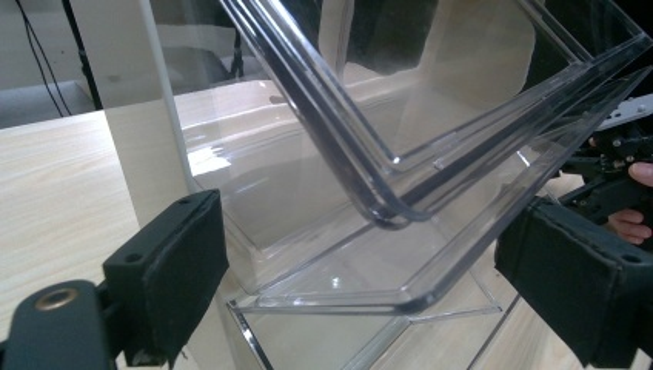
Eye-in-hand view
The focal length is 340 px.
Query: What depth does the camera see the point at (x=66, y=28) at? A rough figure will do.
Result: Around 1.20 m
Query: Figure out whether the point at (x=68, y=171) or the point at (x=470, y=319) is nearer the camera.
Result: The point at (x=470, y=319)
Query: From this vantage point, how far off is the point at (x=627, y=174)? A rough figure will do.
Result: Around 0.32 m
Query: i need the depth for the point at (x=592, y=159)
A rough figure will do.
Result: Around 0.37 m
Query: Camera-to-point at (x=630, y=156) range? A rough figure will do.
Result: Around 0.31 m
